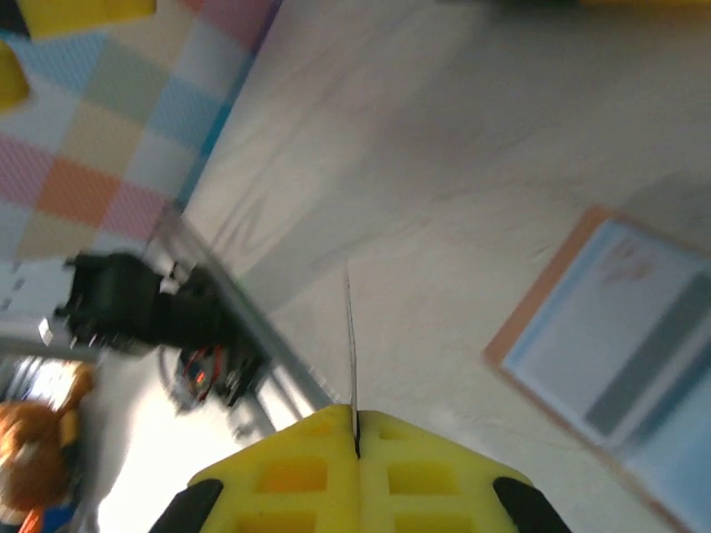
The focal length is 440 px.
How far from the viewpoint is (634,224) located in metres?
0.22

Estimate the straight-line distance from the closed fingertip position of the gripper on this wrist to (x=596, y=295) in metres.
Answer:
0.17

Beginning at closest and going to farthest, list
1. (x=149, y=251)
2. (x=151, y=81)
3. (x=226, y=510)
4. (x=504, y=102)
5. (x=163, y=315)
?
1. (x=226, y=510)
2. (x=504, y=102)
3. (x=163, y=315)
4. (x=151, y=81)
5. (x=149, y=251)

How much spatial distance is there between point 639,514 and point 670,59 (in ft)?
0.75

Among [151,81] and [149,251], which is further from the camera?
[149,251]

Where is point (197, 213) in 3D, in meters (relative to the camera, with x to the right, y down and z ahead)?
(-0.216, -0.077, 0.615)

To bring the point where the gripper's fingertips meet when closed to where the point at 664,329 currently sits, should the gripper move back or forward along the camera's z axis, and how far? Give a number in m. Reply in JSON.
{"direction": "forward", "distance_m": 0.100}

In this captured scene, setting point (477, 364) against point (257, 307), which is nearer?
point (477, 364)

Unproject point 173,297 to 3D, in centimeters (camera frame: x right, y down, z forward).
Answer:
(-17.7, 2.9, 43.7)

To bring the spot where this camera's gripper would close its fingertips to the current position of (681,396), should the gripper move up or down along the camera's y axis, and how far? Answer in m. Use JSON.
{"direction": "down", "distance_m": 0.020}

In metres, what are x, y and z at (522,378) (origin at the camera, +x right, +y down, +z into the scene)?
(0.091, 0.058, 0.230)

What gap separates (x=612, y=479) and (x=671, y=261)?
0.10 metres

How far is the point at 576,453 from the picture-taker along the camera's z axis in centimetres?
21.4

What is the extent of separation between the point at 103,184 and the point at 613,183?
660 mm

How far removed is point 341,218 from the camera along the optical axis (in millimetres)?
389

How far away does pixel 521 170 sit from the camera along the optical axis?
277mm

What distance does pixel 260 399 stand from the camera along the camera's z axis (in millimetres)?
402

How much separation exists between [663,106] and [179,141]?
2.078ft

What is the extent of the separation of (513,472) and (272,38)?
0.65m

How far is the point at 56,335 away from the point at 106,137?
0.36m

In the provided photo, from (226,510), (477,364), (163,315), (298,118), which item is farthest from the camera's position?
(298,118)

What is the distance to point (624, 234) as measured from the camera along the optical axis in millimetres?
215

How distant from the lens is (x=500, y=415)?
0.24 m

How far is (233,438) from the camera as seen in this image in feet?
1.36

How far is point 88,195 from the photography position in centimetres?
64.1

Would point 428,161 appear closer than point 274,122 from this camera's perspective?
Yes

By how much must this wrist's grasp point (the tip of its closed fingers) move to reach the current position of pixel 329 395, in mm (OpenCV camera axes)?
(-18, 65, 249)
